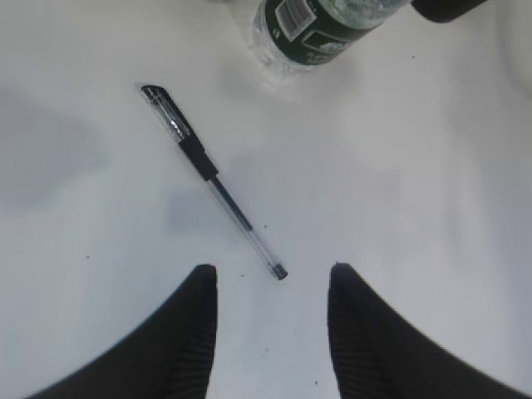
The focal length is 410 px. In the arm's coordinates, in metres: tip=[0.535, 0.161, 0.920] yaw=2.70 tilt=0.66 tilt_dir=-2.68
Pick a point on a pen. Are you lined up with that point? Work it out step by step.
Pen: pixel (181, 132)
Where the gripper would land if it went straight down: (166, 265)
Gap right in the picture ≈ 0.004 m
Gap up in the picture ≈ 0.081 m
Picture right, in the arm's axes = (cos(yaw), sin(yaw)) = (cos(2.70), sin(2.70)) = (-0.904, 0.427)
Picture up, in the arm's axes = (-sin(yaw), cos(yaw)) = (-0.427, -0.904)
Move = gap right · picture right + gap up · picture up = 0.004 · (-0.904, 0.427) + 0.081 · (-0.427, -0.904) = (-0.038, -0.072) m
Goal = tip + move = (0.535, 0.161) + (-0.038, -0.072) = (0.497, 0.089) m
Distance to move = √((-0.038)² + (-0.072)²) = 0.081 m
Lined up (within 0.02 m)? 0.081 ≥ 0.02, so no
